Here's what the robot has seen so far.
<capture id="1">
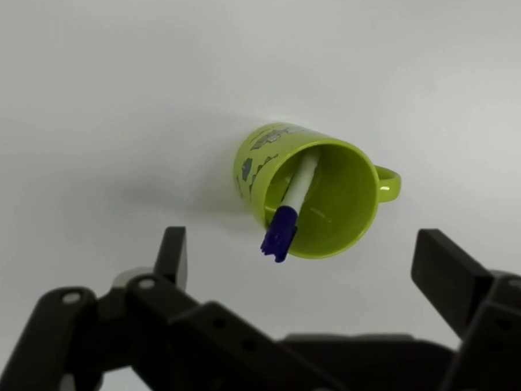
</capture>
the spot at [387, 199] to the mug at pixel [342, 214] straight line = 0.033 m
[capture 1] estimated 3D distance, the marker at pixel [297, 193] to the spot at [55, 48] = 0.205 m
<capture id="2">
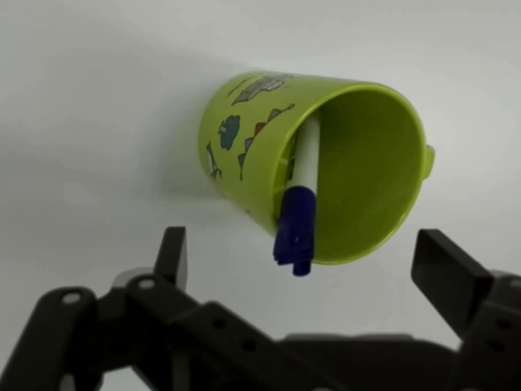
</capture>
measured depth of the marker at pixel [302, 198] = 0.184 m
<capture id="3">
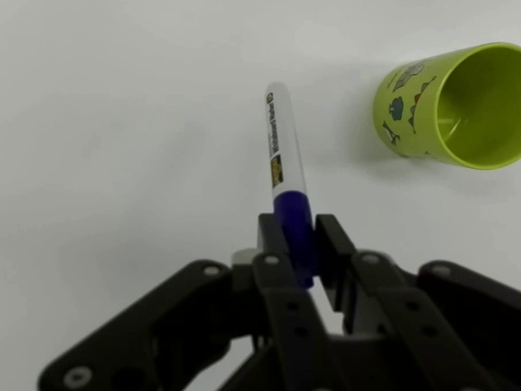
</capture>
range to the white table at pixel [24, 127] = 0.328 m
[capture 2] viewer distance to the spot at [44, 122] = 0.207 m
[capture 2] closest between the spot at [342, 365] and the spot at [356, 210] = the spot at [342, 365]
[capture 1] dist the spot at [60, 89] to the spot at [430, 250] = 0.276 m
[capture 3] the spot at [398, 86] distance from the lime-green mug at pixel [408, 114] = 0.035 m
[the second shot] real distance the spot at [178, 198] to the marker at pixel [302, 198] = 0.096 m
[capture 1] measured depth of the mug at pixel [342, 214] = 0.322 m
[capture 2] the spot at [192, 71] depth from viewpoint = 0.232 m
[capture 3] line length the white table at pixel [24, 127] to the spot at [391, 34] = 0.313 m
